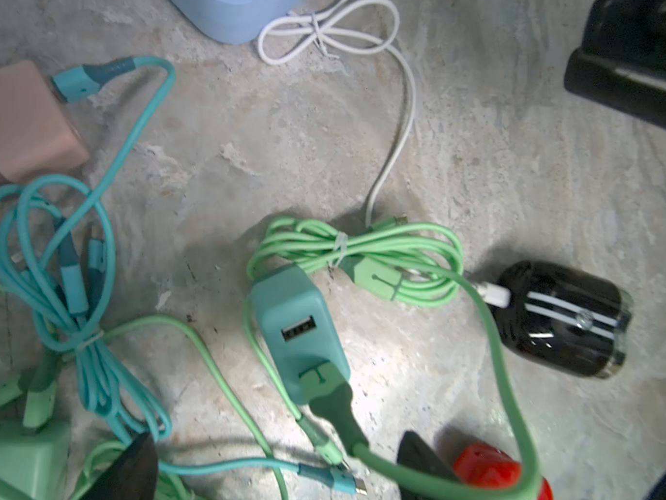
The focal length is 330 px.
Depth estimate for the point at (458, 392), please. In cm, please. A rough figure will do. 21
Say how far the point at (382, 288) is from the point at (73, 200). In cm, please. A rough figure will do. 16
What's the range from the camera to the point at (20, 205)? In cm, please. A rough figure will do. 11
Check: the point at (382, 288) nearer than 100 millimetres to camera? No
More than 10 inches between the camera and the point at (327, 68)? No
